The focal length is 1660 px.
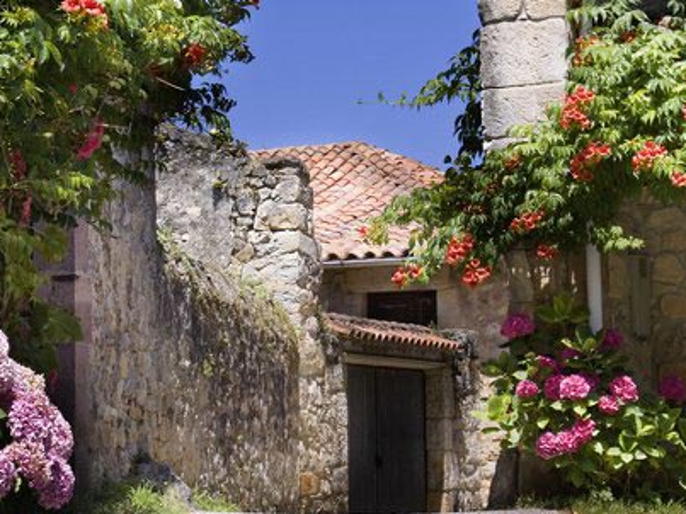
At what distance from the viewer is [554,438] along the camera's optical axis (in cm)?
1109

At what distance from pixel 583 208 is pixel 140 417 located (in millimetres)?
3359

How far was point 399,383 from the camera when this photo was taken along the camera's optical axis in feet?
62.1

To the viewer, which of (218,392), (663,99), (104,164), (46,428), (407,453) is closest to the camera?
(46,428)

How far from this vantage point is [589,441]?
36.6 feet

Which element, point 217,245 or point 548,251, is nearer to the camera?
point 548,251

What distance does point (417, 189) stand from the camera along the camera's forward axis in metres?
12.2

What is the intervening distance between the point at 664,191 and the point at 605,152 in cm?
45

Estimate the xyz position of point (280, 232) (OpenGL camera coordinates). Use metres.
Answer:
(-0.57, 0.23, -15.12)

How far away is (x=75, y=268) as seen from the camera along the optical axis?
10328 mm

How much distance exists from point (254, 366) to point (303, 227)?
1.77 meters

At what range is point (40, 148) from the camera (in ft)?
23.8

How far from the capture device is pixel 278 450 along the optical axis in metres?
14.5

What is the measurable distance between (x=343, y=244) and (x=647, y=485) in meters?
9.65

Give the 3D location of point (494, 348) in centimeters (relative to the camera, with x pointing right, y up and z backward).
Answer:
(114, -69, -1260)

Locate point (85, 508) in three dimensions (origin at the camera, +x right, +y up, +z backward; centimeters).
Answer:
(-154, -150, -992)

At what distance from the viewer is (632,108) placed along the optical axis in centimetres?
1077

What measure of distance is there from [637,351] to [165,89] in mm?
4820

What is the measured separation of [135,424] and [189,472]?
1223mm

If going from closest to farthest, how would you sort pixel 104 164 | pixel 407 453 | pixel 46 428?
pixel 46 428 → pixel 104 164 → pixel 407 453

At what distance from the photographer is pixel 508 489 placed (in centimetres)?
1194

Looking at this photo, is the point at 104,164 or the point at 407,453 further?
the point at 407,453

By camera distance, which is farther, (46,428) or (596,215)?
(596,215)
